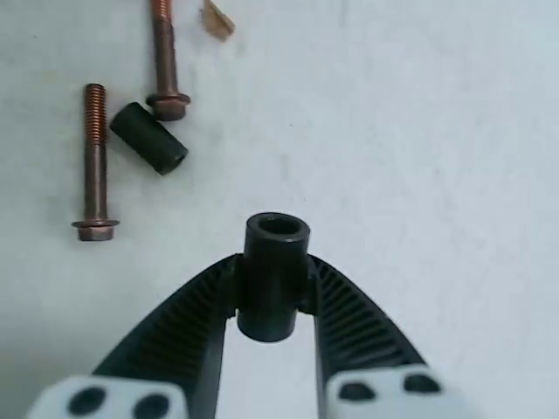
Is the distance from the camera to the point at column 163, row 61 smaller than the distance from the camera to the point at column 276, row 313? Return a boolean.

false

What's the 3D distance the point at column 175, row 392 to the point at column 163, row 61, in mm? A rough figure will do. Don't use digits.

one hundred sixty-four millimetres

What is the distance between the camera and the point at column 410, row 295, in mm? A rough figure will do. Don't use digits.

two hundred twenty-two millimetres

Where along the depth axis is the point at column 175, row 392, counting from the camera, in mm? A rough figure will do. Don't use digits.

seventy-four millimetres

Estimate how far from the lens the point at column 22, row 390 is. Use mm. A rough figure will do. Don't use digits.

one hundred eighty-nine millimetres

